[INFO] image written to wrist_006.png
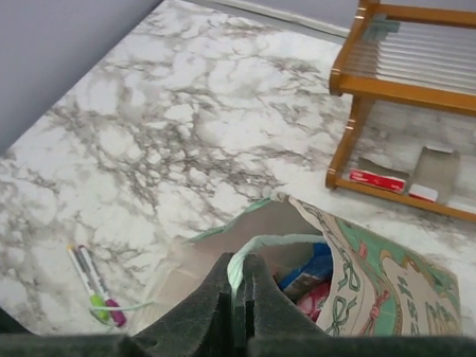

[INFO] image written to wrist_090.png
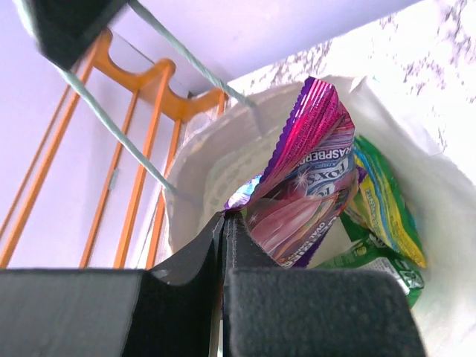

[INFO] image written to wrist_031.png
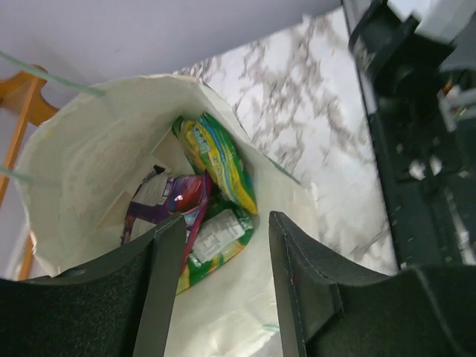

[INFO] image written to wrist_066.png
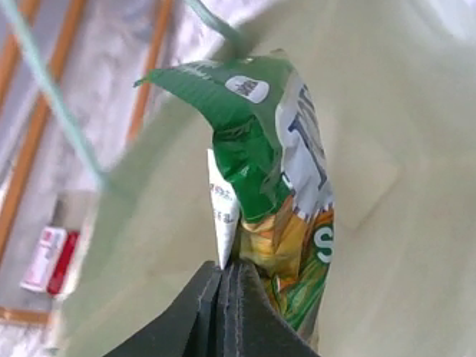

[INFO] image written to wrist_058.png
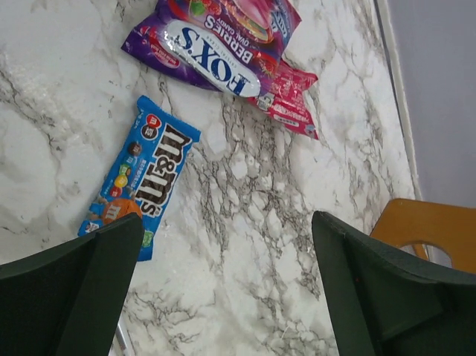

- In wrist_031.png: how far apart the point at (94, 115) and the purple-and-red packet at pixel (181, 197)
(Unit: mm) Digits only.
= 165
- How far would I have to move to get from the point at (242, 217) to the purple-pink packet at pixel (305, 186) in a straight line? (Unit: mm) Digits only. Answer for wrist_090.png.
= 41
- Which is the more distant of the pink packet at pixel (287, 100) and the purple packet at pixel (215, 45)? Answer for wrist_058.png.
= pink packet
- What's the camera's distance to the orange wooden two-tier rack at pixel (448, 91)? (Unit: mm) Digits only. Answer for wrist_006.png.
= 414
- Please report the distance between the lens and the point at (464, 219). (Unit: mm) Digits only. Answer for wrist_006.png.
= 495
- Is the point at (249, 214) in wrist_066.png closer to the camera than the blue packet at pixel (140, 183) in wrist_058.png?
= yes
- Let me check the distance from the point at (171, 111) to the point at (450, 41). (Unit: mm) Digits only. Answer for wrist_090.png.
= 596
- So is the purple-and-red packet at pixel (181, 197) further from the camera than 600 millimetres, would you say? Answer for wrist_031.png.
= no
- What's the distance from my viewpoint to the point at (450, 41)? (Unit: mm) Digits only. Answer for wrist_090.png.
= 413
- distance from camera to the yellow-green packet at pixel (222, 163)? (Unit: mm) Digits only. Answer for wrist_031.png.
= 316
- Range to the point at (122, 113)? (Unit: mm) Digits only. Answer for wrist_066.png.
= 658
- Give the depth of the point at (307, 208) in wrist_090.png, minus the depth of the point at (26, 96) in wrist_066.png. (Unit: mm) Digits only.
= -553
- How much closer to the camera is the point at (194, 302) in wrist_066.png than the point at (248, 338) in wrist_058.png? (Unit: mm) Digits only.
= 255
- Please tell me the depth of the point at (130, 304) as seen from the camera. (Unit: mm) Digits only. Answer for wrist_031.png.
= 74
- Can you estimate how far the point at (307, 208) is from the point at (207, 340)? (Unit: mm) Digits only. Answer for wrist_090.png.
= 104
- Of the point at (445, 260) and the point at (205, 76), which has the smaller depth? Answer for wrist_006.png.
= point at (445, 260)
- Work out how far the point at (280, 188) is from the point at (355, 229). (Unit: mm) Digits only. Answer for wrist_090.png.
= 228
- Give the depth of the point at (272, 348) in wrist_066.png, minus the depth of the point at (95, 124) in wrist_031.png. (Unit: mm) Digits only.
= -146
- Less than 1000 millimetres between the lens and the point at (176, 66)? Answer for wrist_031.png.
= yes
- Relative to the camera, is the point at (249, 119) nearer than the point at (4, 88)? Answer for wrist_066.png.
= yes
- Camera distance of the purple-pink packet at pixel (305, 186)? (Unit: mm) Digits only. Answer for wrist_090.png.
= 154
